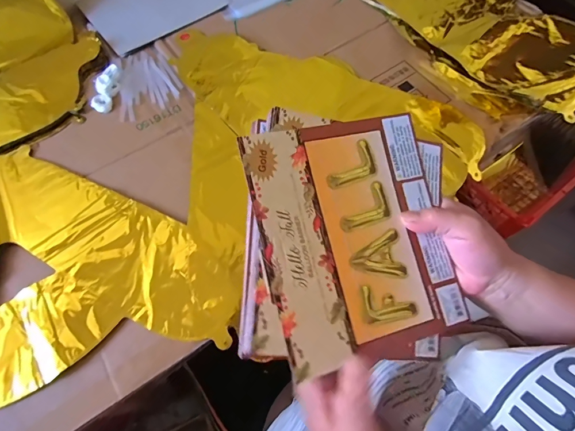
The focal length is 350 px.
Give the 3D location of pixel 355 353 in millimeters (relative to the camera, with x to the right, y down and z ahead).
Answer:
(52, 108, 272)

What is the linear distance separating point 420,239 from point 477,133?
23.2 centimetres

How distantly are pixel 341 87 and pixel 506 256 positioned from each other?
0.29 m

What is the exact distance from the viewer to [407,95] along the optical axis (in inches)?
18.73

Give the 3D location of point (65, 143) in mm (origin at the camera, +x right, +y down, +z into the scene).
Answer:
(-288, -94, 434)

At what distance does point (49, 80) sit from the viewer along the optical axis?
1.548ft

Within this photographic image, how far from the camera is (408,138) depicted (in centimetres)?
32.1

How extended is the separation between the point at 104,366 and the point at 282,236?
223 millimetres

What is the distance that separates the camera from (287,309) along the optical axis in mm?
263

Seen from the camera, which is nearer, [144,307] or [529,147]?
[144,307]

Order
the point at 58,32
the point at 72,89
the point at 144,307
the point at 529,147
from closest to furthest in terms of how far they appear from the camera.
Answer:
the point at 144,307, the point at 72,89, the point at 58,32, the point at 529,147

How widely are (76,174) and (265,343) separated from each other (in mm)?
325

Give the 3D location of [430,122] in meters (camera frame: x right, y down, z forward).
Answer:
(0.185, -0.121, 0.460)

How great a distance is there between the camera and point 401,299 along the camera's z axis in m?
0.29

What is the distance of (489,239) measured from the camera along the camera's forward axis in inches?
11.45

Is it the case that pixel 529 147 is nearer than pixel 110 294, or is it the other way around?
pixel 110 294

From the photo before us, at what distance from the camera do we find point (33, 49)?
51.3 centimetres

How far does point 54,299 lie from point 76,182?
0.472 feet

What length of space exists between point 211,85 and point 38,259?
0.994ft

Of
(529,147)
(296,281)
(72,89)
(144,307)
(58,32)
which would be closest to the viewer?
(296,281)

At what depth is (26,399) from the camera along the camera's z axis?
0.31 metres

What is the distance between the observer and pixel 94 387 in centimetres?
31.7

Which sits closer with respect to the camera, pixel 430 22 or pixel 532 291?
pixel 532 291
